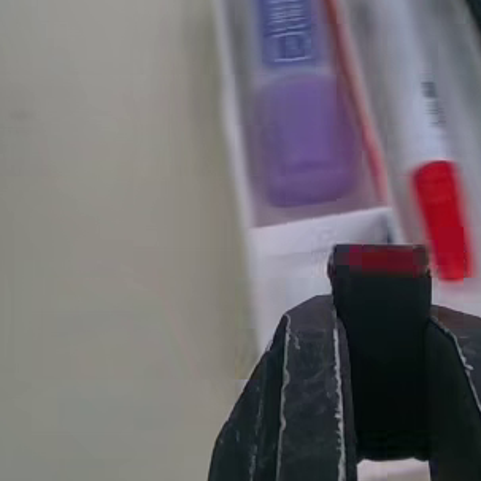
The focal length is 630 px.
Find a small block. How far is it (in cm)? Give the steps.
Pixel: (383, 332)
Endpoints: (380, 246), (380, 461)
Size in pixels = 461 - 246 = 215 px
True size ≈ 3.0 cm
Depth = focal length × true size / size in pixels = 630 × 3.0 / 215 = 8.8 cm
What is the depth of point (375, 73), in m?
0.195
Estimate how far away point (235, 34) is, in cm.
20.1
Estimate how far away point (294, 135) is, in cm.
17.4
